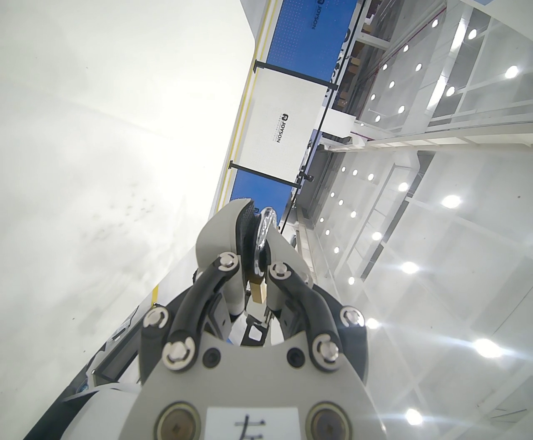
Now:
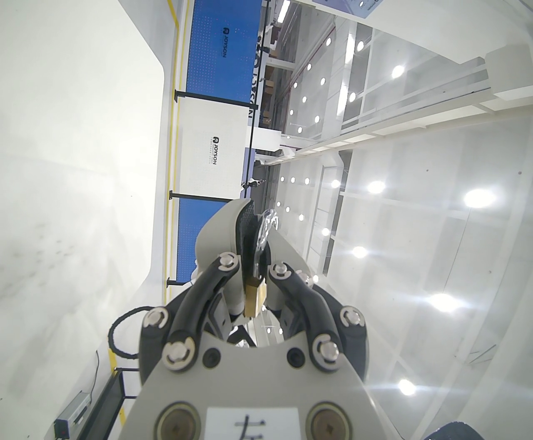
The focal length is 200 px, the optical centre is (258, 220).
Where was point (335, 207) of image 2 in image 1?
[396, 213]
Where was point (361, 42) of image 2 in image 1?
[474, 30]
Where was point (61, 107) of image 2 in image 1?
[166, 80]
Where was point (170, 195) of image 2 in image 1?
[230, 165]
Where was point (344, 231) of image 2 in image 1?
[398, 240]
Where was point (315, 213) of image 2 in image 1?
[370, 213]
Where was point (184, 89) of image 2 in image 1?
[264, 60]
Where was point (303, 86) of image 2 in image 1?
[394, 69]
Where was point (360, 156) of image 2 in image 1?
[442, 161]
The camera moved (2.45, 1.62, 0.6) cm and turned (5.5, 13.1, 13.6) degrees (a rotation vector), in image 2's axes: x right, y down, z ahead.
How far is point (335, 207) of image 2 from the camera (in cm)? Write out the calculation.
In image 1: (396, 213)
Lens distortion: small
With the camera's turn undone = (396, 213) rotated by (-5.5, -13.1, -13.6) degrees = (334, 208)
Shift in x = 334 - 335 = -1 px, too small to triangulate
Depth: about 886.1 cm
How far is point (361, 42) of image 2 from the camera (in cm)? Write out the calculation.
In image 1: (474, 30)
Lens distortion: too large to triangulate
Depth: about 666.0 cm
